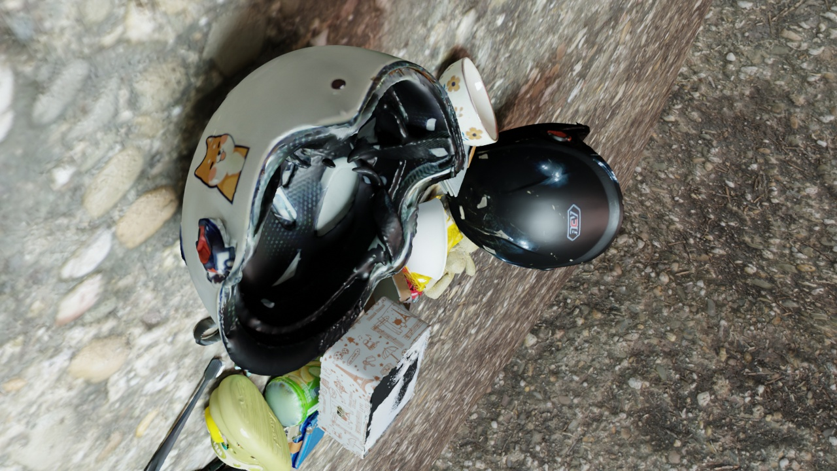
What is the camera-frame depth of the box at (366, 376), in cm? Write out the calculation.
Edge pixels: (415, 315), (324, 431)
Real size across the view ≈ 20.0 cm
Apparent size = √((415 - 324)² + (431 - 315)²) = 147 px
Focal length ≈ 600 px
Depth = focal length × real size / apparent size = 600 × 20.0 / 147 = 81.6 cm
